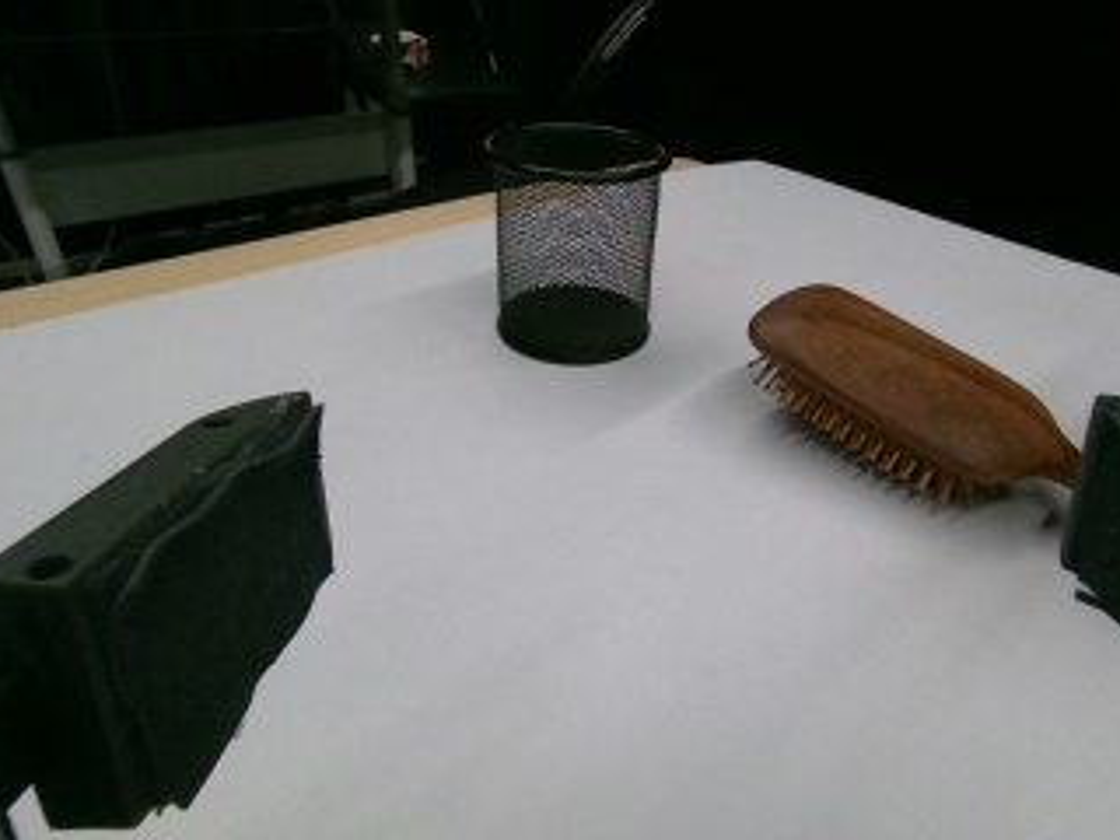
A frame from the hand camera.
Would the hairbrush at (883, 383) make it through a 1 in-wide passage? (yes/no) no
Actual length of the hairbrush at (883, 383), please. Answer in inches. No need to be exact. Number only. 5
